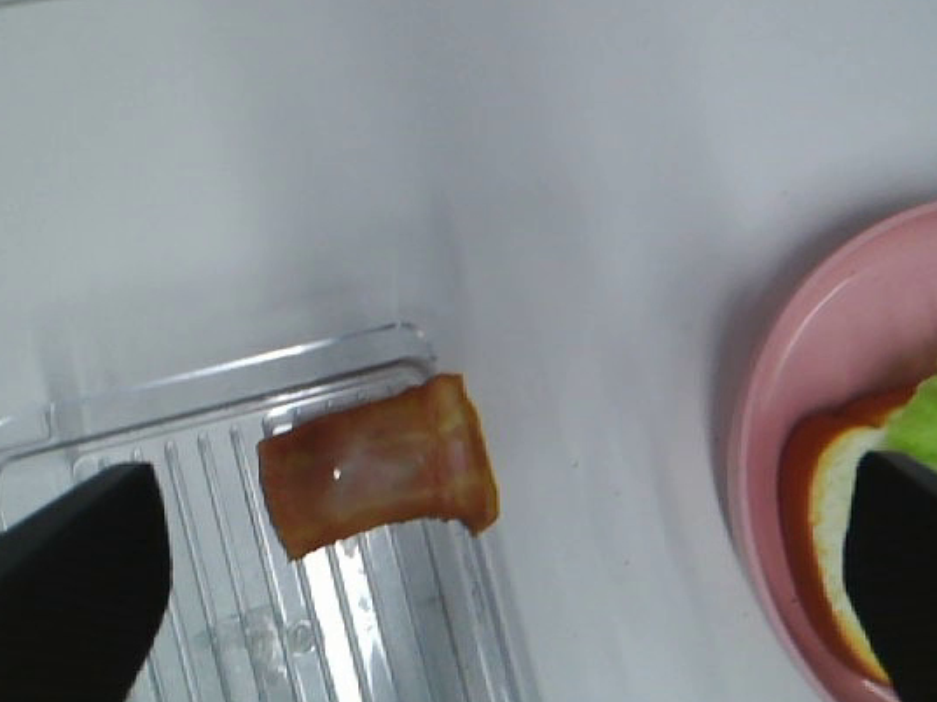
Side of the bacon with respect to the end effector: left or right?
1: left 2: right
1
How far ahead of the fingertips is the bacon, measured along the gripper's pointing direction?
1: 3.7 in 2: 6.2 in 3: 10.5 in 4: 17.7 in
2
